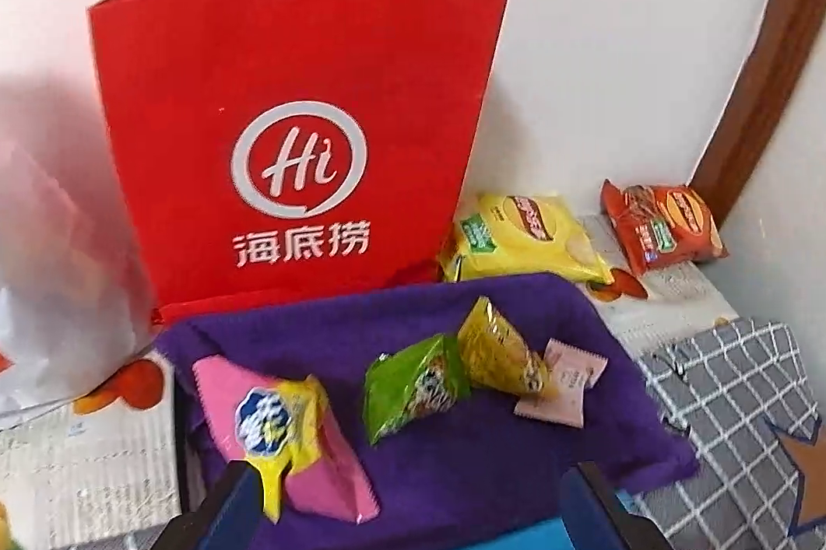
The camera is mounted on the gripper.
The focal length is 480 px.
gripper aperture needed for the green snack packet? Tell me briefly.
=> For the green snack packet, the width is 46 millimeters.
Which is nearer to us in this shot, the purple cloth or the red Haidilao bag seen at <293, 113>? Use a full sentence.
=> In the comparison between the purple cloth and the red Haidilao bag seen at <293, 113>, the closer to the camera is the red Haidilao bag.
